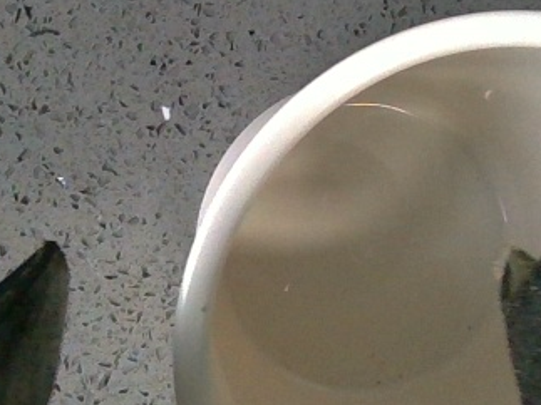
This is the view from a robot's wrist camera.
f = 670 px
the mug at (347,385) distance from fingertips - 8 cm
